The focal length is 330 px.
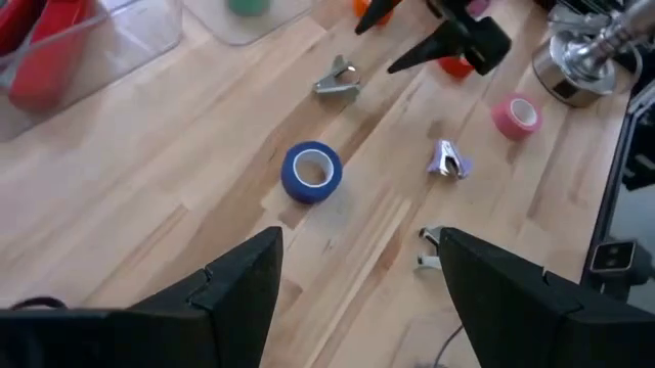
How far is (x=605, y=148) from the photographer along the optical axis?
1.665 feet

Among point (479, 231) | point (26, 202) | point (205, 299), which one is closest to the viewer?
point (205, 299)

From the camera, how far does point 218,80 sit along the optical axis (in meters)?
0.37

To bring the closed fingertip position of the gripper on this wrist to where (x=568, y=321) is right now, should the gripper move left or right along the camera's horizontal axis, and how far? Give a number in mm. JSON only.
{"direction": "right", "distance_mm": 30}

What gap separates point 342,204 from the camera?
1.174 ft

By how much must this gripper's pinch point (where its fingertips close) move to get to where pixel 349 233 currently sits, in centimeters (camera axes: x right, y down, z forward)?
(1.1, 3.0, 23.9)

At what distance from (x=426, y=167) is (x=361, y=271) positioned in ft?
0.51

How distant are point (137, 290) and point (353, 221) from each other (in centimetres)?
21.0

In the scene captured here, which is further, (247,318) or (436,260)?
(436,260)

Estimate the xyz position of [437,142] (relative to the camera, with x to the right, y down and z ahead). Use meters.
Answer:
(0.138, -0.056, 0.423)

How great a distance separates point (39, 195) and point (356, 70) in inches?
14.21

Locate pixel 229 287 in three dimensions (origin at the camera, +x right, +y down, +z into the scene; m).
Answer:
(-0.019, 0.020, 0.064)

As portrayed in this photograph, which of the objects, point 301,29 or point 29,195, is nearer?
point 29,195

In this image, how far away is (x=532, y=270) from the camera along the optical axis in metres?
0.07

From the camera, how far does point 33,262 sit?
10.52 inches

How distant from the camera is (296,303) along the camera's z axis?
309mm

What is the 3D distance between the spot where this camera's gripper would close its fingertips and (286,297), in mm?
223

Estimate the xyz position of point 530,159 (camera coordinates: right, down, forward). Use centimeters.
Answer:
(27.9, -3.7, 45.7)

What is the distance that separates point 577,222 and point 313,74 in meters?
0.40

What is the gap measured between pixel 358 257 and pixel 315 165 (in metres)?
0.11

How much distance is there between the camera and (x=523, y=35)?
0.56 m

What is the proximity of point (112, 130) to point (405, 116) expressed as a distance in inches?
13.01

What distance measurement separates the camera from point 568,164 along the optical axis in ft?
1.55

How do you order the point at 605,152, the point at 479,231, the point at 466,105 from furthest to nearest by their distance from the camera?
the point at 605,152 → the point at 466,105 → the point at 479,231

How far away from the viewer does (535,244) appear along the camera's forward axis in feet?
1.33

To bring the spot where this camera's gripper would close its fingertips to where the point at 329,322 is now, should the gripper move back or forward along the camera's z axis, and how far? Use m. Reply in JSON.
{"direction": "forward", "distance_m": 0.201}

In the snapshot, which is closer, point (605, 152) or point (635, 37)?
point (635, 37)
